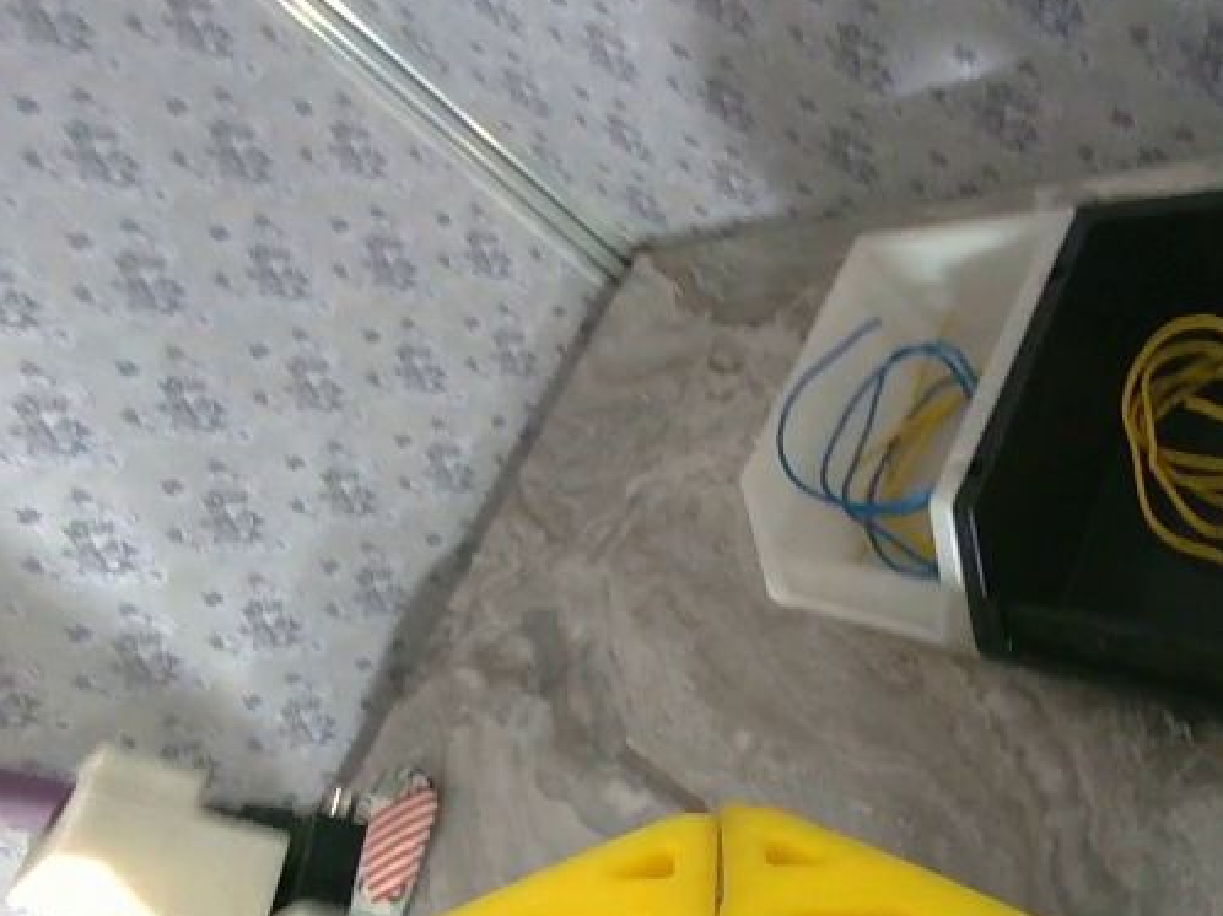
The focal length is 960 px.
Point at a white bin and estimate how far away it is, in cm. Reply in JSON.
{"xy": [981, 271], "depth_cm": 43.4}
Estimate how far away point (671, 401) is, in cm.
68.1
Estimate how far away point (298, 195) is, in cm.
72.1
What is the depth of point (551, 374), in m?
0.868
